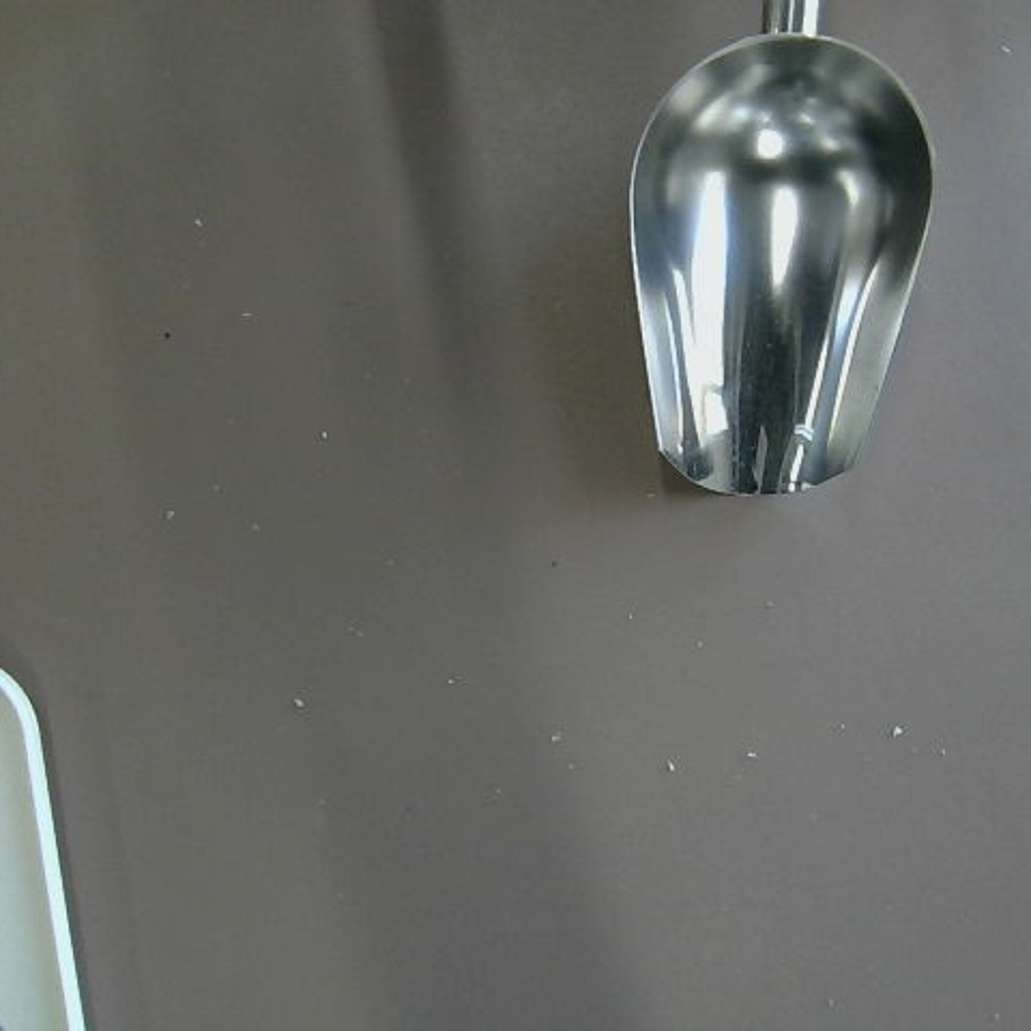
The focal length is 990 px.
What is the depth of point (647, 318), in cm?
32.9
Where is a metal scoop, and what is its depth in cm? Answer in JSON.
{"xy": [780, 181], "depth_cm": 32.7}
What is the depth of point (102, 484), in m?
0.370
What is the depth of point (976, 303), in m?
0.350
